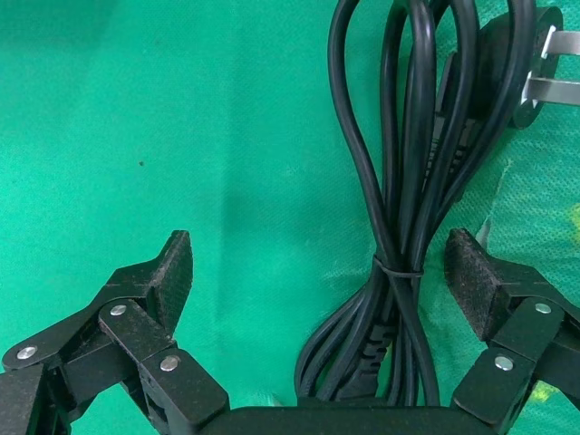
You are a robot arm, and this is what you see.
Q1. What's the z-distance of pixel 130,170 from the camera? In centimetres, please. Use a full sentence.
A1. Pixel 130,170 has a depth from the camera of 21.3 centimetres.

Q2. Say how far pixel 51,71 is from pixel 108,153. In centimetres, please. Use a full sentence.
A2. Pixel 51,71 and pixel 108,153 sit about 5.4 centimetres from each other.

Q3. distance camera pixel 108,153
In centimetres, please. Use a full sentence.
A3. From the viewpoint of this photo, pixel 108,153 is 21.4 centimetres away.

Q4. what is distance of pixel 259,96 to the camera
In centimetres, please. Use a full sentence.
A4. Pixel 259,96 is at a depth of 19.2 centimetres.

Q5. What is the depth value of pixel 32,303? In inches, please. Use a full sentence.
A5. The estimated depth of pixel 32,303 from the camera is 10.5 inches.

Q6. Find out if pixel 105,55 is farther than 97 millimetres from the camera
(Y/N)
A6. Y

